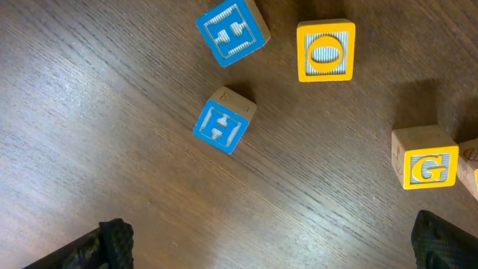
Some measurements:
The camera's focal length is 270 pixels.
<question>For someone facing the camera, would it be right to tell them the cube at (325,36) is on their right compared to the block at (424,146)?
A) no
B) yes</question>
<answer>B) yes</answer>
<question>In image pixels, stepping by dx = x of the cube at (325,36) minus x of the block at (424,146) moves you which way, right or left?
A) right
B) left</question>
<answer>B) left</answer>
